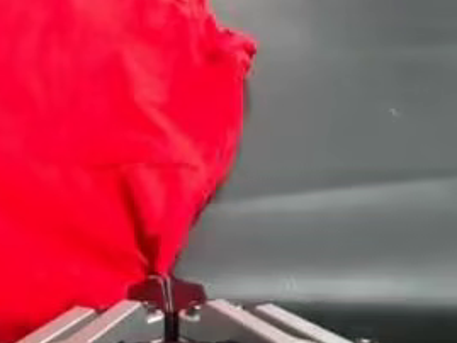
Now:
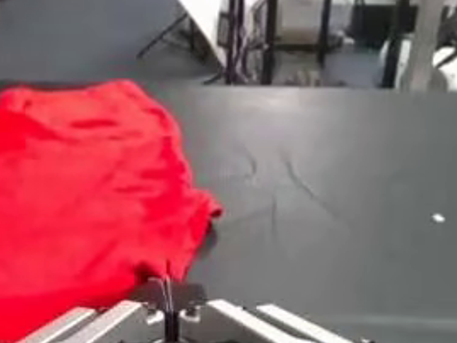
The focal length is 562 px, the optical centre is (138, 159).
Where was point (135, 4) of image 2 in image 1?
out of view
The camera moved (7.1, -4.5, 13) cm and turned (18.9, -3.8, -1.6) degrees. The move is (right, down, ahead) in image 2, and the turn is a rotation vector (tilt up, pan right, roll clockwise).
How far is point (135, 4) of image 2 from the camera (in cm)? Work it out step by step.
In image 1: out of view, so can't triangulate
Estimated depth ≈ 476.4 cm
